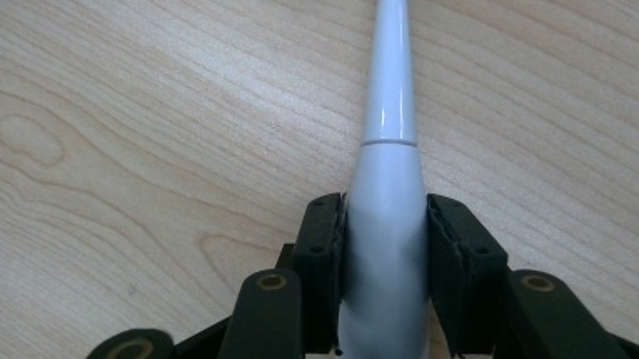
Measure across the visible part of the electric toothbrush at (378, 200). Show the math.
Real size ~ 1.9 cm
Endpoints: (347, 200), (426, 200)
Size in the image = 426 - 347 = 79 px
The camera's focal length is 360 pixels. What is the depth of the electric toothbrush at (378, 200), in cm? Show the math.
Distance = focal length * real size / size in the image = 360 * 1.9 / 79 = 8.7 cm
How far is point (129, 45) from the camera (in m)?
0.117
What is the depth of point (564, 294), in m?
0.063
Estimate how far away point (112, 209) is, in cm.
11.4
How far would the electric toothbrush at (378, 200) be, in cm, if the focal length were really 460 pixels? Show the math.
Distance = focal length * real size / size in the image = 460 * 1.9 / 79 = 11.1 cm
